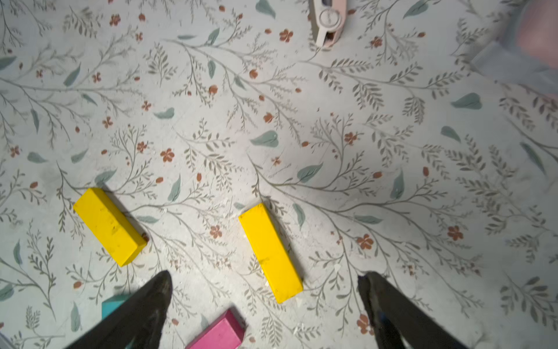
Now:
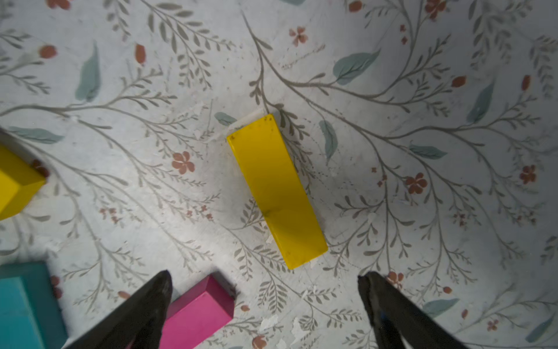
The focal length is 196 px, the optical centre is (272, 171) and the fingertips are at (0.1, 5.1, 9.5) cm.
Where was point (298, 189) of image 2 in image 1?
[278, 246]
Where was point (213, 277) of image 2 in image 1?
[230, 310]
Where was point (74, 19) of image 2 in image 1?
[172, 165]
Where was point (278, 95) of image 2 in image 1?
[267, 191]
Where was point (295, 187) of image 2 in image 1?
[277, 244]
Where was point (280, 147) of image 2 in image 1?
[266, 221]
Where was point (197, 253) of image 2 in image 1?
[221, 292]
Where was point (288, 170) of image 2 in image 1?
[272, 234]
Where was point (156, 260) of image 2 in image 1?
[196, 296]
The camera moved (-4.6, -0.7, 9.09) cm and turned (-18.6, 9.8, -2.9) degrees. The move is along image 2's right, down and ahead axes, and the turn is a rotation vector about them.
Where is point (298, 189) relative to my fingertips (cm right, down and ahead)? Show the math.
Same point in image 1: (278, 246)
Lens distortion: small
Without the rotation = (278, 246) rotated by (18.6, -9.8, 2.9) degrees = (243, 179)
Shift in x = 243 - 298 = -55 px
Pixels from centre = 243 - 272 = -29 px
Depth = (focal length * move right - pixels from centre * move ahead) / shift = (196 * (-4.6) - (-29) * 9.09) / (-55) = (-901.6 - (-263.61)) / (-55) = -637.99 / (-55) = 11.6 cm
Right of the camera = (x - centre x) * depth / focal length = (298 - 272) * 11.6 / 196 = 1.5 cm
Down from the camera = (y - centre y) * depth / focal length = (189 - 171) * 11.6 / 196 = 1.1 cm
Offset = (right, down, depth) - fingertips = (1.5, 1.1, 11.6) - (0.1, 5.1, 9.5) = (1.4, -4.0, 2.1) cm
Is that point where the fingertips would close? no
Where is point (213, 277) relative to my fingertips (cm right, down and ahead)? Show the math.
Same point in image 1: (230, 310)
Lens distortion: small, but non-square pixels can throw off triangulation
Estimated depth ~ 14.2 cm
Right of the camera ~ -4.2 cm
Down from the camera ~ 7.2 cm
Offset = (right, down, depth) - fingertips = (-4.2, 7.2, 14.2) - (0.1, 5.1, 9.5) = (-4.3, 2.1, 4.7) cm
Is that point where the fingertips would close? no
